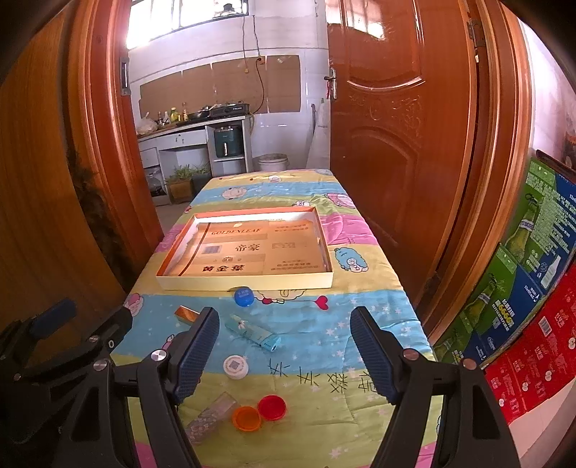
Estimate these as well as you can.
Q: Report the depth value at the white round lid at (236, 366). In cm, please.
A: That's 23.7 centimetres.
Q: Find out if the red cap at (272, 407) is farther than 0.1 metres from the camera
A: yes
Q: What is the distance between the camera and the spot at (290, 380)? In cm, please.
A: Looks like 23.2 centimetres.
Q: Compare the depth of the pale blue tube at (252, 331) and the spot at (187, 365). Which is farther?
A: The pale blue tube at (252, 331) is further away.
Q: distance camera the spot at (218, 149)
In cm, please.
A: Roughly 180.4 centimetres.
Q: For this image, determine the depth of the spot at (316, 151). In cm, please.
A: I'd say 163.4 centimetres.
